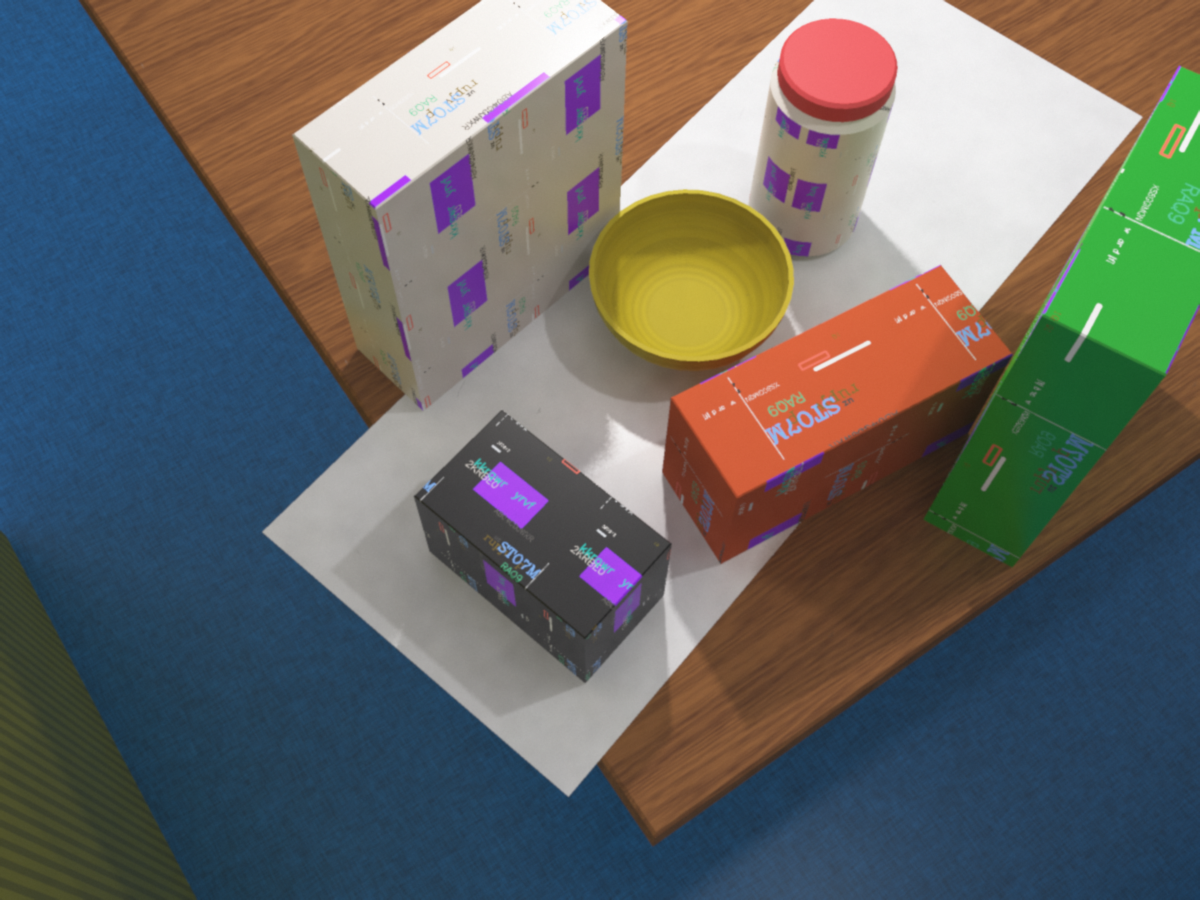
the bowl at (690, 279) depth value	83.1 centimetres
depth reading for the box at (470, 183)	65.9 centimetres
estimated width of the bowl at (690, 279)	12.1 centimetres
